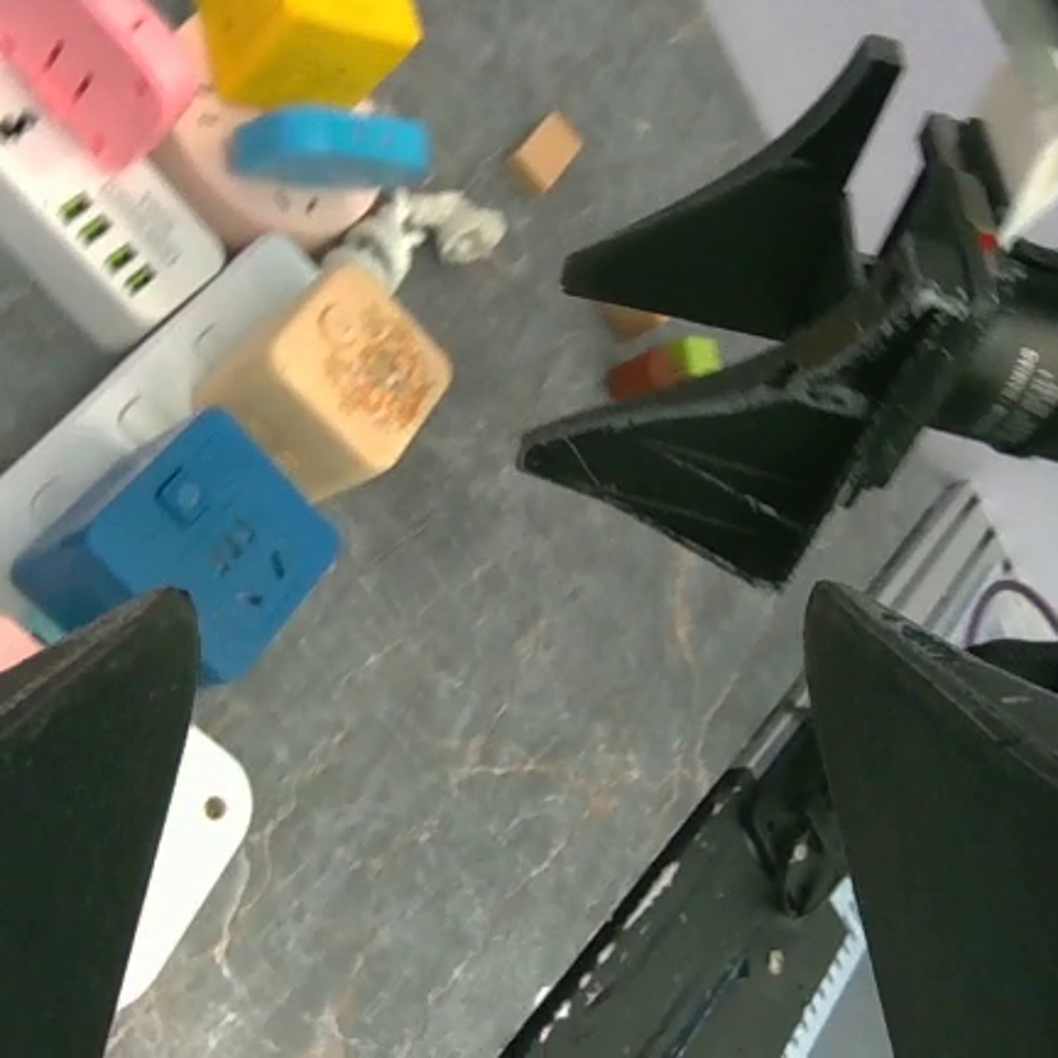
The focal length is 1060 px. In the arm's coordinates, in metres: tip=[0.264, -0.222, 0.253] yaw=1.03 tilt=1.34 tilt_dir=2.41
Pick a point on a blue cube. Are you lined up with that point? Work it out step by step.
Blue cube: pixel (192, 520)
Where the gripper would land, going straight down: (1, 771)
Error right in the image ≈ 0.016 m
Error up in the image ≈ 0.060 m
Image right, in the arm's axes = (cos(yaw), sin(yaw)) = (cos(1.03), sin(1.03)) = (0.515, 0.857)
Image up, in the arm's axes = (-sin(yaw), cos(yaw)) = (-0.857, 0.515)
Move = error right × image right + error up × image up = 0.016 × (0.515, 0.857) + 0.060 × (-0.857, 0.515) = (-0.043, 0.045) m
New position = tip + move = (0.264, -0.222) + (-0.043, 0.045) = (0.221, -0.177) m
Distance to move = √((-0.043)² + 0.045²) = 0.062 m
Lined up (within 0.02 m)? 0.062 ≥ 0.02, so no
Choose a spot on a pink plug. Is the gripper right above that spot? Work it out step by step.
Pink plug: pixel (84, 40)
Where the gripper would land, going straight down: (1, 771)
Error right in the image ≈ -0.032 m (measured parallel to the ground, though from here the point appears right of the landing spot)
Error up in the image ≈ 0.211 m
Image right, in the arm's axes = (cos(yaw), sin(yaw)) = (cos(1.03), sin(1.03)) = (0.515, 0.857)
Image up, in the arm's axes = (-sin(yaw), cos(yaw)) = (-0.857, 0.515)
Move = error right × image right + error up × image up = -0.032 × (0.515, 0.857) + 0.211 × (-0.857, 0.515) = (-0.197, 0.081) m
New position = tip + move = (0.264, -0.222) + (-0.197, 0.081) = (0.067, -0.141) m
Distance to move = √((-0.197)² + 0.081²) = 0.213 m
Lined up (within 0.02 m)? 0.213 ≥ 0.02, so no
